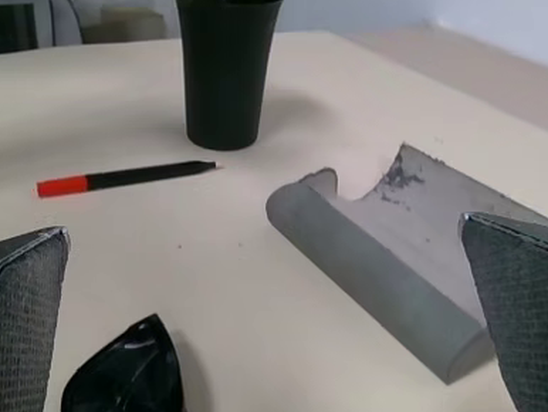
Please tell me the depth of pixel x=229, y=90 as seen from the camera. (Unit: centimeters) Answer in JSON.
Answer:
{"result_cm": 40.8}
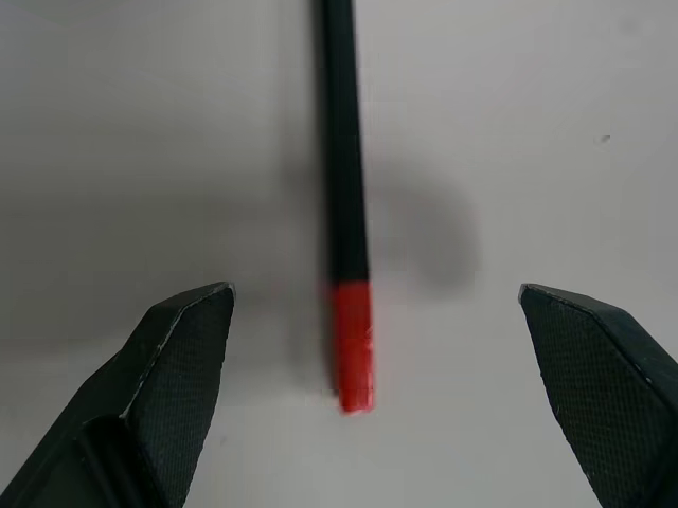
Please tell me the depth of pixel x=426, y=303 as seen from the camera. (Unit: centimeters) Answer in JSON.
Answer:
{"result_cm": 12.9}
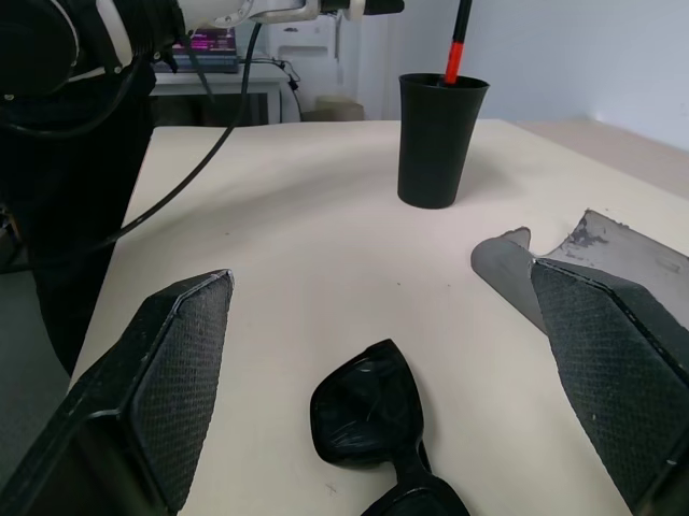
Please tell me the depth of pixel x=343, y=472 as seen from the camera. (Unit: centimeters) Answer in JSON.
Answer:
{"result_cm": 18.9}
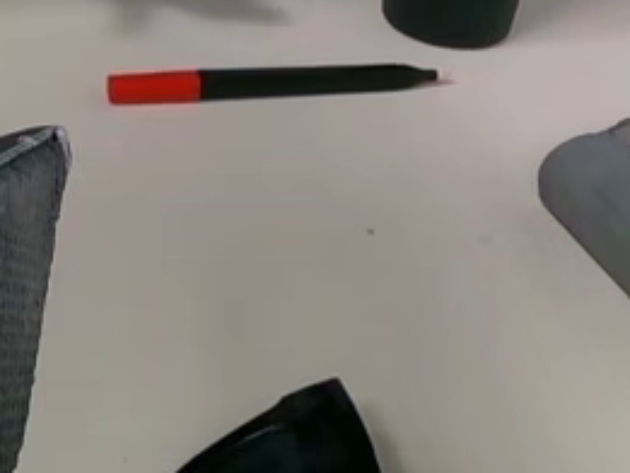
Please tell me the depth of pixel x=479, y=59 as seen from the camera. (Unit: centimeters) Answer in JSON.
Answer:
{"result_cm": 40.5}
